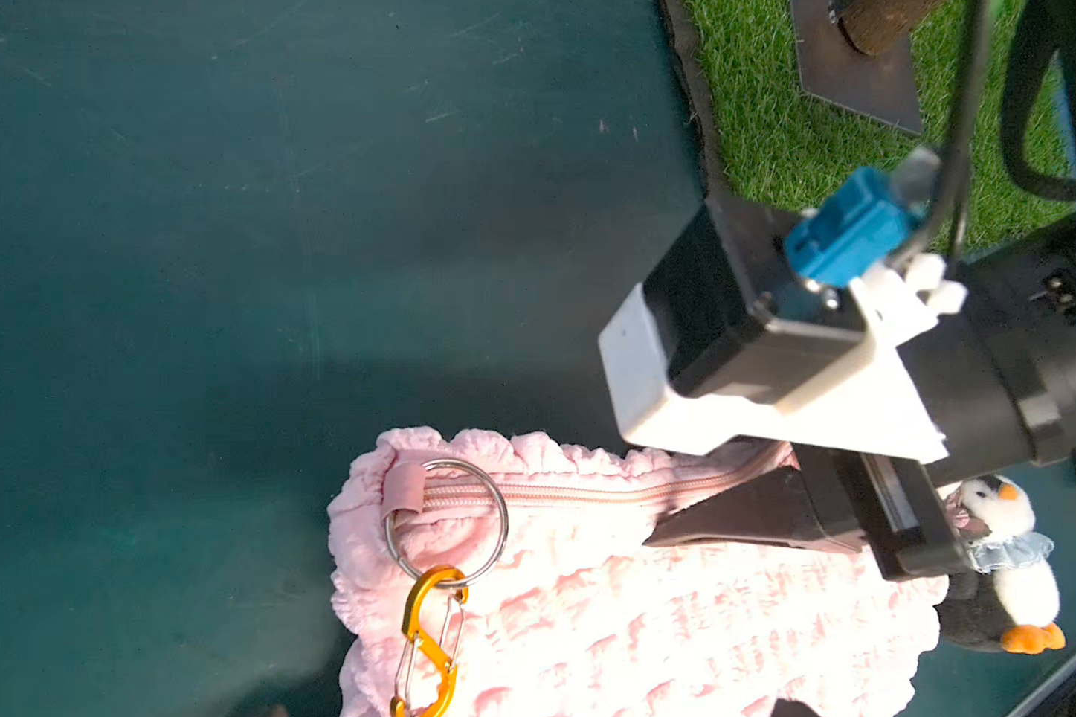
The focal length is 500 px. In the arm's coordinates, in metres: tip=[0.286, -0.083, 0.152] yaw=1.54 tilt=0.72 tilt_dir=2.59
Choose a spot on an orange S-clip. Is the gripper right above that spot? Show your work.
Orange S-clip: pixel (432, 649)
Going straight down, the gripper lands at: (439, 617)
Gap right in the picture ≈ -0.003 m
Gap up in the picture ≈ -0.008 m
Picture right, in the arm's axes = (cos(yaw), sin(yaw)) = (cos(1.54), sin(1.54)) = (0.031, 1.000)
Picture up, in the arm's axes = (-sin(yaw), cos(yaw)) = (-1.000, 0.031)
Move = gap right × picture right + gap up × picture up = -0.003 × (0.031, 1.000) + (-0.008) × (-1.000, 0.031) = (0.008, -0.003) m
New position = tip + move = (0.286, -0.083) + (0.008, -0.003) = (0.294, -0.086) m
Distance to move = √(0.008² + (-0.003)²) = 0.009 m
Lined up (within 0.02 m)? 0.009 < 0.02, so yes
